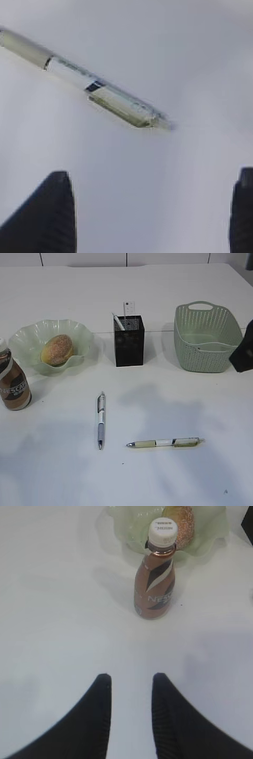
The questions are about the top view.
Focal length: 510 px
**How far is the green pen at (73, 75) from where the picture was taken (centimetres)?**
35.1

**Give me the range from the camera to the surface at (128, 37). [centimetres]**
35.7

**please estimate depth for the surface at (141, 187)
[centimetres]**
35.0

